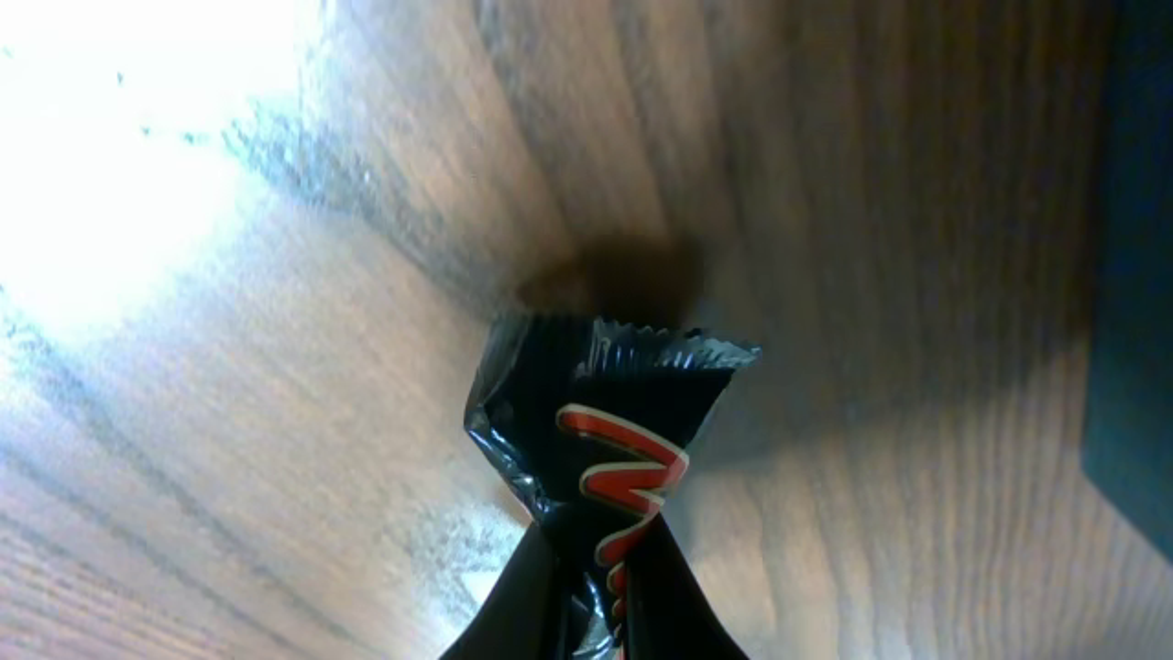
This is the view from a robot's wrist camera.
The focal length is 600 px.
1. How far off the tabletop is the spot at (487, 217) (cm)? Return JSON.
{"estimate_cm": 0.0}
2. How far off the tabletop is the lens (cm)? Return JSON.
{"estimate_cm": 6.5}
